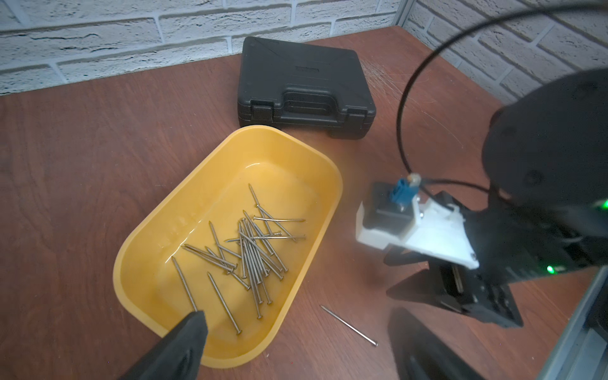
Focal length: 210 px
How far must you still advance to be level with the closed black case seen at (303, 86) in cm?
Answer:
33.3
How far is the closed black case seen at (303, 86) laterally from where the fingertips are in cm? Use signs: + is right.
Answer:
+0.8
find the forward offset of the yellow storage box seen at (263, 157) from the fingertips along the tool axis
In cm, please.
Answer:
26.6
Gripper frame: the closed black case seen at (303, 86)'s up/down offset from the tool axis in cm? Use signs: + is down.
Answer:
-8.1
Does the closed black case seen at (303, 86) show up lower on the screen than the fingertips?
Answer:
no
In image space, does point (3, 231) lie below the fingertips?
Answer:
no
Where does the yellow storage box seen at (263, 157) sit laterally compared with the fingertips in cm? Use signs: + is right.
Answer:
-5.6
